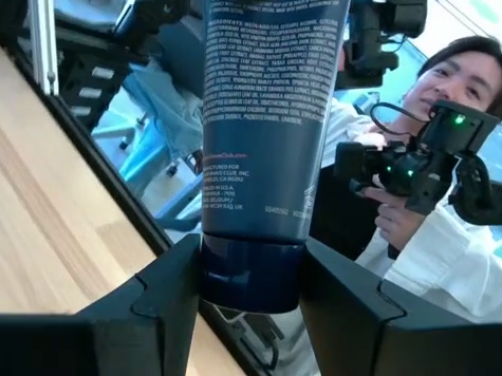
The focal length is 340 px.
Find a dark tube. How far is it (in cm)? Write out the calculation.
Location: (276, 37)
Endpoints: (204, 152), (320, 155)
Span in the image = √((320 - 204)² + (155 - 152)²) = 116 px
Actual span ≈ 3.1 cm
Distance from the camera = focal length × actual span / span in the image = 340 × 3.1 / 116 = 9.1 cm
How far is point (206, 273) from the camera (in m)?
0.09
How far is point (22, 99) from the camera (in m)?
0.38
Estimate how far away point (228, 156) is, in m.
0.09
